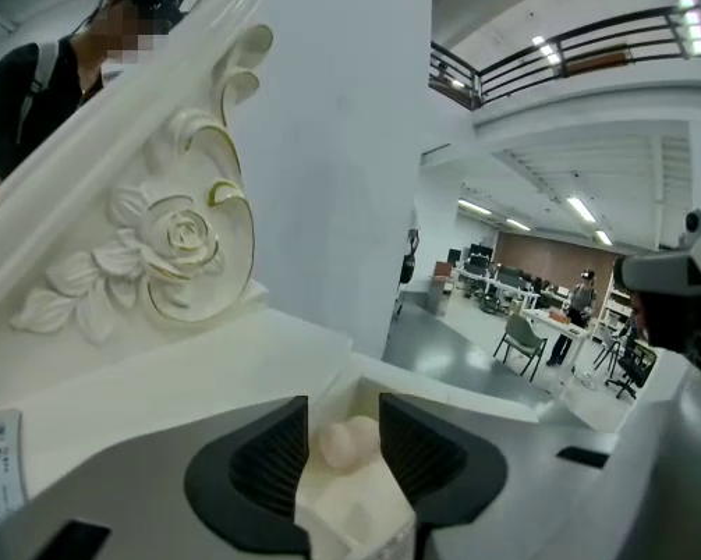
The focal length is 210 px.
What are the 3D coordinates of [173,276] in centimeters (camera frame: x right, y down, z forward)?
(-14.4, -0.5, 14.1)

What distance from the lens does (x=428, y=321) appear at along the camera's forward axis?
10.080ft

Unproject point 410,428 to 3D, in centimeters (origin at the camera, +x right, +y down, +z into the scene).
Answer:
(2.3, 5.6, 6.8)

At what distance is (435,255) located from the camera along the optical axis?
13.451ft

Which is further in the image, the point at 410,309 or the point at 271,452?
the point at 410,309

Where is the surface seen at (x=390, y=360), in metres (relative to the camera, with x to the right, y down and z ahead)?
(0.402, 0.787, 1.965)

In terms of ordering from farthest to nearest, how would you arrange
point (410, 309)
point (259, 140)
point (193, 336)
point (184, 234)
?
point (410, 309), point (259, 140), point (193, 336), point (184, 234)

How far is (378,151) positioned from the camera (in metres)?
0.510

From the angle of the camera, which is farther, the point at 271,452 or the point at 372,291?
the point at 372,291

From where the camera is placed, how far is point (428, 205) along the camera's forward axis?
382.7cm

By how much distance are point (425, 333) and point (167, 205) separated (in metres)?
2.869

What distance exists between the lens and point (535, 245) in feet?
13.412

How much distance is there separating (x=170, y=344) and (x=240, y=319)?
0.273 ft

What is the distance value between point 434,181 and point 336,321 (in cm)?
410.5

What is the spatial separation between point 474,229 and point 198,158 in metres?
5.413

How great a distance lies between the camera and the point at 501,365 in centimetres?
209.6

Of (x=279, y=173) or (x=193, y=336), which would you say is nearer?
(x=193, y=336)

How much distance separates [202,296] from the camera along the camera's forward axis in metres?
0.175

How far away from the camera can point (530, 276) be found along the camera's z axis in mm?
4085

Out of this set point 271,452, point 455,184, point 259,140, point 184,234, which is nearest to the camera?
point 271,452

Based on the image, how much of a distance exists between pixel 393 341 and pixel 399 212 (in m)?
1.997

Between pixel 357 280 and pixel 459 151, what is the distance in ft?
11.667

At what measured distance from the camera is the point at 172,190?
131 mm
